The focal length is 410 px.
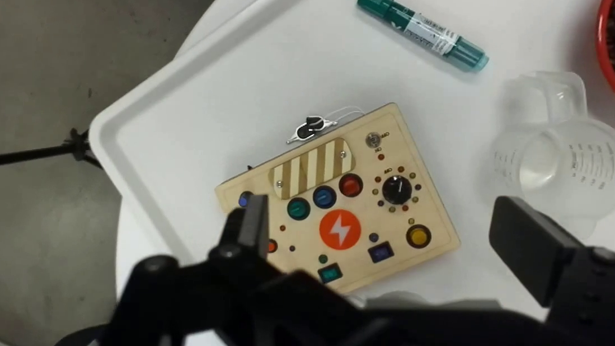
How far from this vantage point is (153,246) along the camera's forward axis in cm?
46.4

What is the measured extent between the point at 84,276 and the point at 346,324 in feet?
4.89

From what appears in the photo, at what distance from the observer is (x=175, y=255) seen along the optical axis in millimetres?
435

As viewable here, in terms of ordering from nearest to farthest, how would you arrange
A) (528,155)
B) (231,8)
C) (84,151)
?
(528,155) → (231,8) → (84,151)

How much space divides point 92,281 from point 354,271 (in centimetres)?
123.4

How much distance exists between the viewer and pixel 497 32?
380 mm

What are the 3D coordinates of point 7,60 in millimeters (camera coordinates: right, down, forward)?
(-917, -345, 1235)

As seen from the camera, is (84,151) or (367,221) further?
(84,151)

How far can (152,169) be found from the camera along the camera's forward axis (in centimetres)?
44.5

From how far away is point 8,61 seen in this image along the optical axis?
1.24 meters

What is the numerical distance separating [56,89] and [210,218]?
1.06 m

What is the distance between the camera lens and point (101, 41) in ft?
3.89

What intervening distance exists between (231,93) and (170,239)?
0.556 ft

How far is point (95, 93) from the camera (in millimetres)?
1212

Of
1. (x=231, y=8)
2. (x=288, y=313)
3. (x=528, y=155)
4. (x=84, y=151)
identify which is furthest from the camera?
(x=84, y=151)

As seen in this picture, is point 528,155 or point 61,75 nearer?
point 528,155

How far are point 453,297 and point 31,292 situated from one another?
146.8 centimetres

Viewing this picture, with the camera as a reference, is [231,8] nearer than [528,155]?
No

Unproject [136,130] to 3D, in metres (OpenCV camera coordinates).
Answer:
(-0.185, -0.046, 0.440)

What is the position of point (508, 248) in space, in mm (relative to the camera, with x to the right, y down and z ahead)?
(73, 27, 152)

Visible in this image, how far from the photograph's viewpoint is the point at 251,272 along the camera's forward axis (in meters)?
0.11

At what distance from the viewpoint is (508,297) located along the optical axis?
1.358ft

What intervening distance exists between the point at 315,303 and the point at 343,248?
1.014 feet
